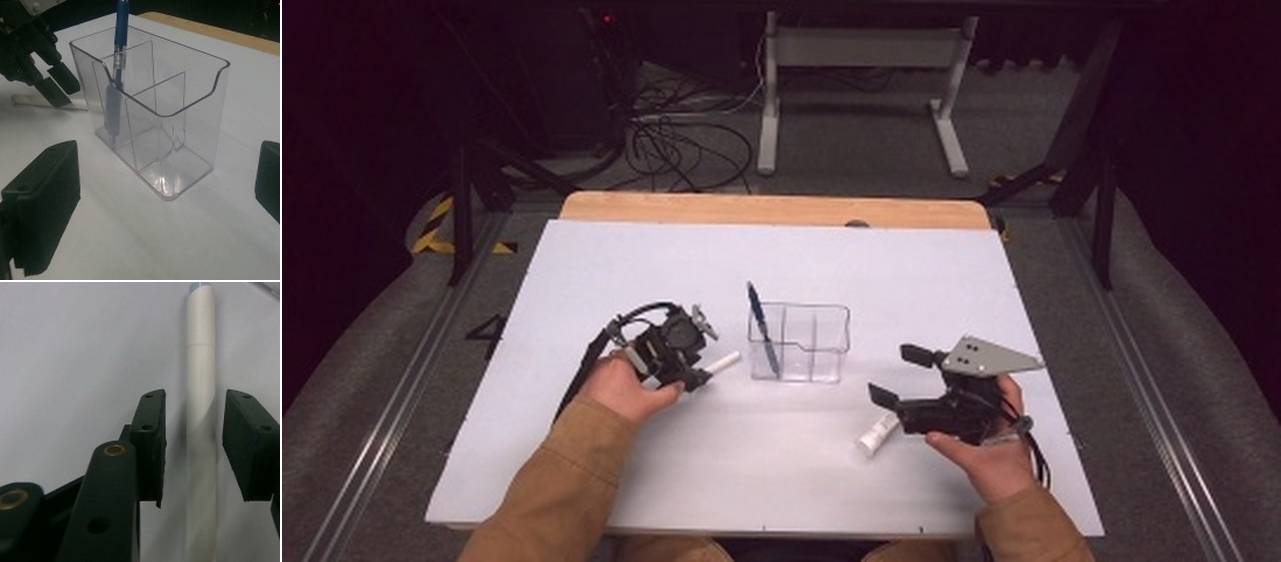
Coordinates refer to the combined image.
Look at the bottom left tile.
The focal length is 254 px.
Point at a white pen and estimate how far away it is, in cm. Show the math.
Position in the image: (201, 370)
Edge pixels: (187, 422), (216, 422)
Apparent span = 216 - 187 = 29 px
Physical span: about 1.2 cm
Depth = focal length * physical span / apparent span = 254 * 1.2 / 29 = 10.5 cm
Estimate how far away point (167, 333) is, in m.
0.123
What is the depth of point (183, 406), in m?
0.121
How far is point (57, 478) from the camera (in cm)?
12.7
